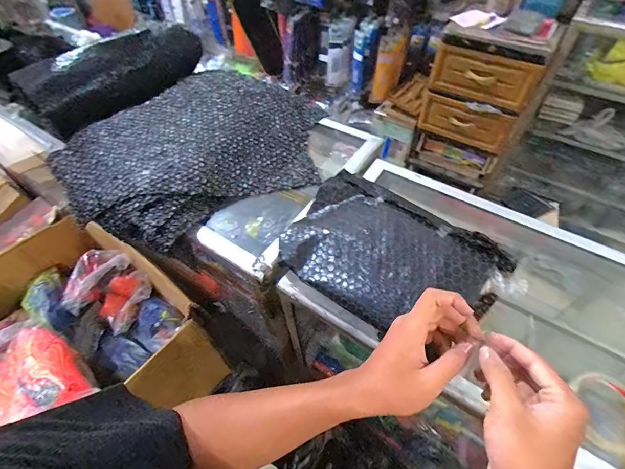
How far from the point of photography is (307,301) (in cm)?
53.5

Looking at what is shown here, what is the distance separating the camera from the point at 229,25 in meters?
2.271

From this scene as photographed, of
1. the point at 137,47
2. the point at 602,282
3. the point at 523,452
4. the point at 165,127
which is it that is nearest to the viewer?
the point at 523,452

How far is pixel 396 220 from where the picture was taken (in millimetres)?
498

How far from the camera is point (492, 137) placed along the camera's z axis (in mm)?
1551

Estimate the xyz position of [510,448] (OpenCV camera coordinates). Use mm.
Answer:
(165, 178, 272)

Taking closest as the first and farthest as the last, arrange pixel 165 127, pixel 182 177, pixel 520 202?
pixel 182 177
pixel 165 127
pixel 520 202

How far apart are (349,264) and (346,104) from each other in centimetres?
196.0

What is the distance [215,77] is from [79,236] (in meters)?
0.658

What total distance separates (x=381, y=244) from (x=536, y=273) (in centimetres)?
155.0

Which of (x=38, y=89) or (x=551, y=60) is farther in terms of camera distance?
(x=551, y=60)

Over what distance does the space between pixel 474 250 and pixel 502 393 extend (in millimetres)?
203

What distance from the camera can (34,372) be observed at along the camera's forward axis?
0.688 metres

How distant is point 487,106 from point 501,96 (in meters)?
0.063

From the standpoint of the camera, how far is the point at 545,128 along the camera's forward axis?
147.3 centimetres

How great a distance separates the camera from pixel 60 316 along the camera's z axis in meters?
0.865

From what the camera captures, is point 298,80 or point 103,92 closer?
point 103,92

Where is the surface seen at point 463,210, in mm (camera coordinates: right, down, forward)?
(804, -128, 1738)

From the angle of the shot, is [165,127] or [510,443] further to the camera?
[165,127]

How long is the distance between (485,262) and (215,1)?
2570mm

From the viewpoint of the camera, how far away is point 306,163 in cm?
70.2

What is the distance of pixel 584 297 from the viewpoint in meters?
1.509

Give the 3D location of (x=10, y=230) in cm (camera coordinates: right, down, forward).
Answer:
(-145.6, -2.0, 157.6)
